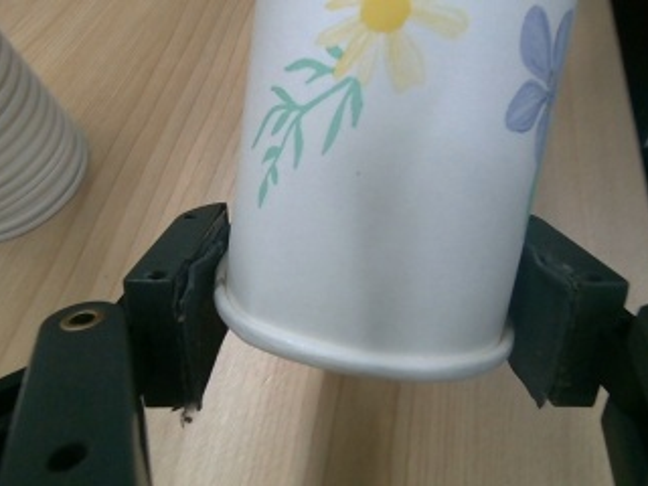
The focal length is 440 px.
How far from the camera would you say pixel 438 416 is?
0.451ft

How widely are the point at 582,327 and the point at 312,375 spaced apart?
94mm

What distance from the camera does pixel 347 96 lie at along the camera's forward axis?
0.204ft

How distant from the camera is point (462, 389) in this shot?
0.141 meters

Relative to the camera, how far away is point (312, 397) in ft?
0.469

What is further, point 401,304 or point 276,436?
point 276,436

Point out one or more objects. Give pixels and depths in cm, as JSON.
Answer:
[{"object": "flowered paper cup", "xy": [385, 191], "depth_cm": 6.4}]

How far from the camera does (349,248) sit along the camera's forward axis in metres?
0.067

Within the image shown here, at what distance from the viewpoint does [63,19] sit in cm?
26.2

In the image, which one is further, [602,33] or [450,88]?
[602,33]

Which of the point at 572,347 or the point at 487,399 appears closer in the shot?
the point at 572,347

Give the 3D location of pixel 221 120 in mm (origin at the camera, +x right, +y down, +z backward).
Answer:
(-48, -58, -209)

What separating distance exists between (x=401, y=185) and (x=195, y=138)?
163 mm

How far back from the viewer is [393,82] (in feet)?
0.198

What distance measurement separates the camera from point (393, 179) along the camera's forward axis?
0.209 feet

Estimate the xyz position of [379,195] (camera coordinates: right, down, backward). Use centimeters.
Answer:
(0.8, -0.7, -6.4)

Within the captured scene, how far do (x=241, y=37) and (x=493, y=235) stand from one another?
0.216 m

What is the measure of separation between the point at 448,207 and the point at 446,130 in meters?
0.011
